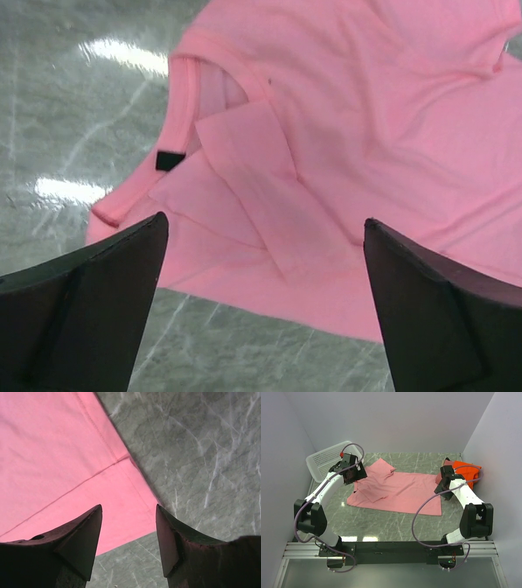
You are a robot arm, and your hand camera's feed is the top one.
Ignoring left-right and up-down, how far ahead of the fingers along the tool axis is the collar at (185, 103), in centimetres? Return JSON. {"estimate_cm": 13.4}
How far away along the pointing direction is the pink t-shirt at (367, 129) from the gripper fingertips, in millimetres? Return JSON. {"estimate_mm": 152}
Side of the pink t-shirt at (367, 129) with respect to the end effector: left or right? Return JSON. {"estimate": "right"}
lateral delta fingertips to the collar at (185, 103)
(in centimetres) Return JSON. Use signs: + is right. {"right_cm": -6.8}
